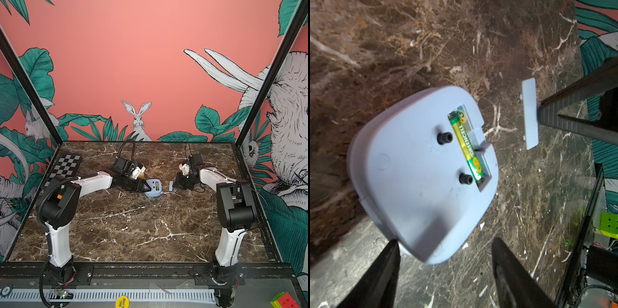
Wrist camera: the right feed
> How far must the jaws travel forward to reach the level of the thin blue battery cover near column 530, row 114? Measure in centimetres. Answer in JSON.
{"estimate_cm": 8.7}
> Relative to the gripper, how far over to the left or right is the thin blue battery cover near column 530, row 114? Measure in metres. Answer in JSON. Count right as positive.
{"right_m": 0.076}
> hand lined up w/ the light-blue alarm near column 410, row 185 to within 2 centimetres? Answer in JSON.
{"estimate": false}
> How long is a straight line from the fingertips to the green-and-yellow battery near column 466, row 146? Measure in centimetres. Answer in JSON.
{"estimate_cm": 5.9}
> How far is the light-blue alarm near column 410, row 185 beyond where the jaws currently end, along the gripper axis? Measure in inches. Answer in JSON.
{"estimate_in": 0.4}
